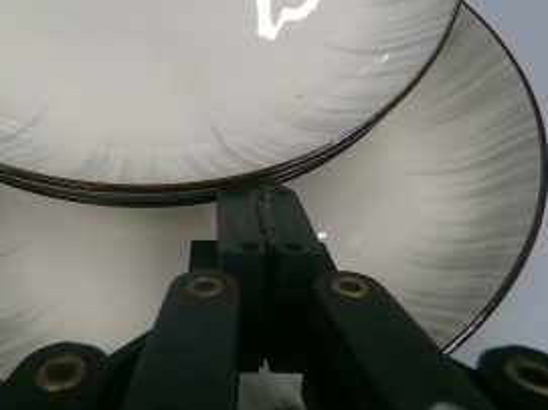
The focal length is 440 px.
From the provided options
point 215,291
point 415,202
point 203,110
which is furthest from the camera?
point 203,110

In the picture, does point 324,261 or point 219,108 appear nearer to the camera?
point 324,261

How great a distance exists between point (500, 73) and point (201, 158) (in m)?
0.096

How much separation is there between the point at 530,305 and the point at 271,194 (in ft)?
0.279

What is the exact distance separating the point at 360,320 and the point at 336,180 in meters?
0.082

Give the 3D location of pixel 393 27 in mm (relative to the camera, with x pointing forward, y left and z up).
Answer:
(157, -40, 61)

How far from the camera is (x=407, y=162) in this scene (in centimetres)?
14.4

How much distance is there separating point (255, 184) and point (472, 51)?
91mm

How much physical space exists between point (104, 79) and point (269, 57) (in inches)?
2.53

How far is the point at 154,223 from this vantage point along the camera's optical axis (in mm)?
125

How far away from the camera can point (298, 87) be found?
16.6 centimetres

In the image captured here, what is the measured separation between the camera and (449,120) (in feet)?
0.474

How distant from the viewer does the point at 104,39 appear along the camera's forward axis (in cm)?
16.3

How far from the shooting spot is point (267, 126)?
0.523ft

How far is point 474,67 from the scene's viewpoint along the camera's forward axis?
146 millimetres

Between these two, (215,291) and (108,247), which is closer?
(215,291)

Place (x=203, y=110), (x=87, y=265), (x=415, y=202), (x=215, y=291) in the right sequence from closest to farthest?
(x=215, y=291), (x=87, y=265), (x=415, y=202), (x=203, y=110)

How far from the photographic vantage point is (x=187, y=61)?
0.169 m

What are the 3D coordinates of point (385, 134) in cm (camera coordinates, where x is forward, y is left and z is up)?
(15.0, -3.6, 2.3)

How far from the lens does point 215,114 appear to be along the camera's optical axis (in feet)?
0.534

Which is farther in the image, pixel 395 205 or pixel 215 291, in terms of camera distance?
pixel 395 205

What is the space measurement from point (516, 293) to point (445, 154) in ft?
0.145

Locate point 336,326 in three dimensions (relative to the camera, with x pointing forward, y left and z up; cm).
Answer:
(6.4, -0.9, -1.7)
